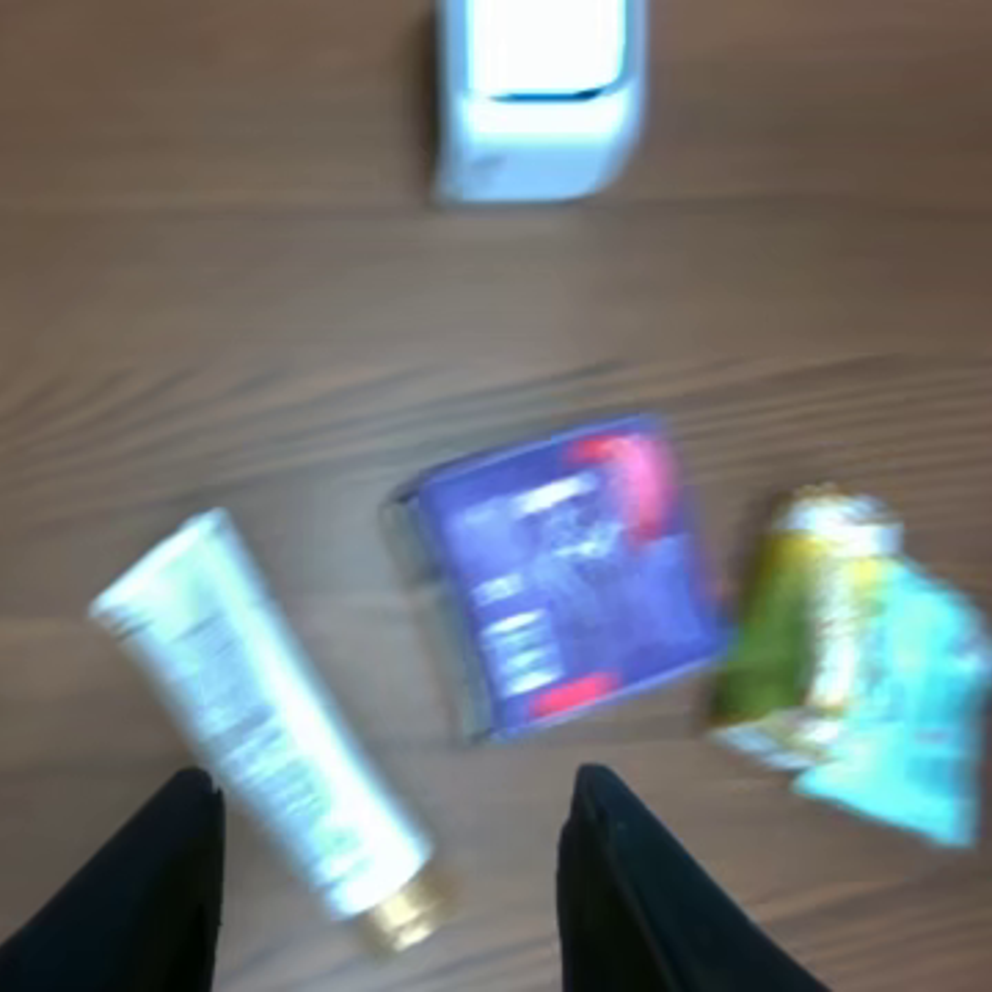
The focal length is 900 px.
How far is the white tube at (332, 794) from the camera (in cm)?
41.5
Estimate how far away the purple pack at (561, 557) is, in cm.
41.5
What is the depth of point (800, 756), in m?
0.45
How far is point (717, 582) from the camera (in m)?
0.48
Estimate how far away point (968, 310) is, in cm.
52.3
